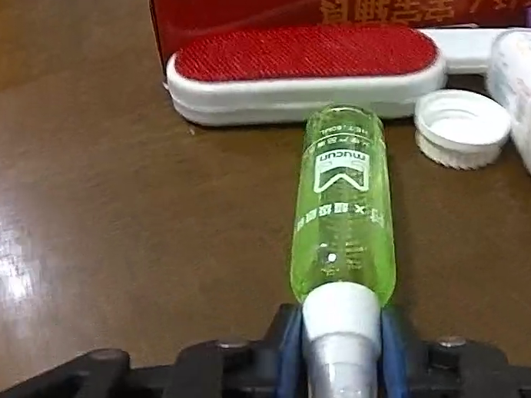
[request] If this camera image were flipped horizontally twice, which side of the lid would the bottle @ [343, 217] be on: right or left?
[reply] Left
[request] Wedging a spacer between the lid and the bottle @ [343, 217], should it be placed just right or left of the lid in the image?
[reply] Left
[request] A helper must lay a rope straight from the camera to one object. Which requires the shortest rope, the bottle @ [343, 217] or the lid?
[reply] The bottle
